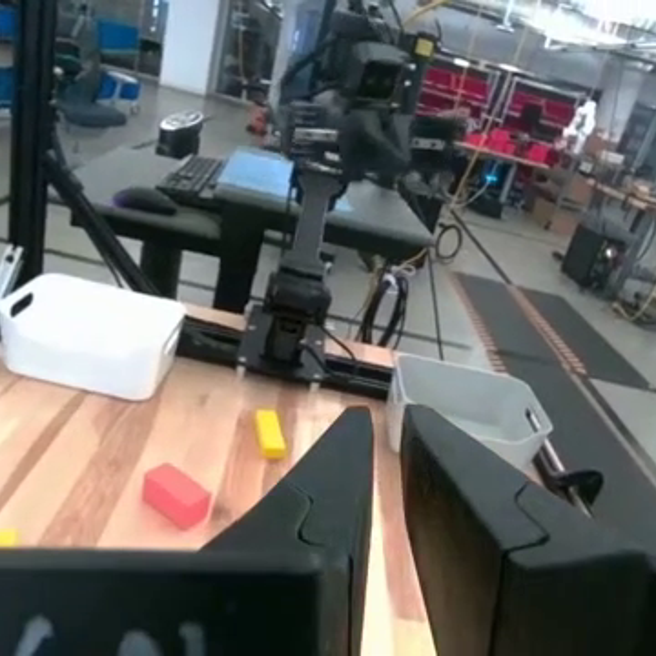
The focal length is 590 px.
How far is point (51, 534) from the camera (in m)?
0.51
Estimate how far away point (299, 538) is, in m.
0.06
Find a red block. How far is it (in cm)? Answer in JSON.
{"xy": [175, 494], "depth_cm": 55.0}
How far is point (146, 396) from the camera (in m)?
0.71
